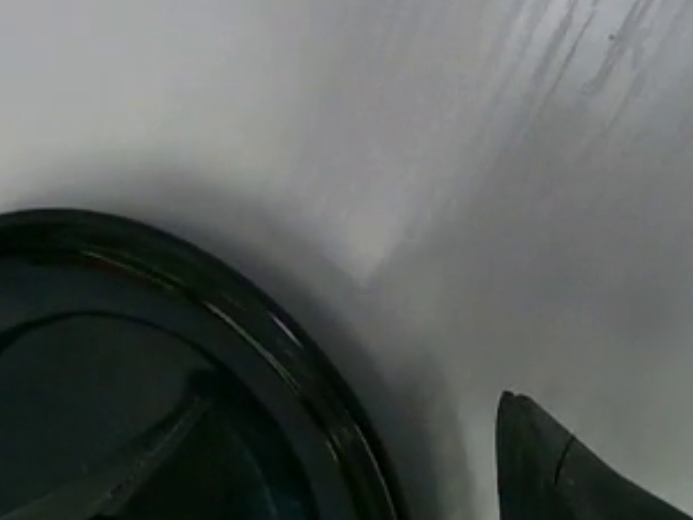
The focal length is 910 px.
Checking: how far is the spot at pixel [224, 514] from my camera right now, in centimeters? The depth is 19.3 cm.
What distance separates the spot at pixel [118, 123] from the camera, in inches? Estimated at 7.8 in.
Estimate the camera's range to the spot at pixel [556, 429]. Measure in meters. Approximately 0.125 m.
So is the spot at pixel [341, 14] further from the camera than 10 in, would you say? nope
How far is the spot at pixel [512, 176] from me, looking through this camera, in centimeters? Roughly 17.0 cm.
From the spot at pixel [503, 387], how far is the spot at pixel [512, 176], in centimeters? I get 4.1 cm.
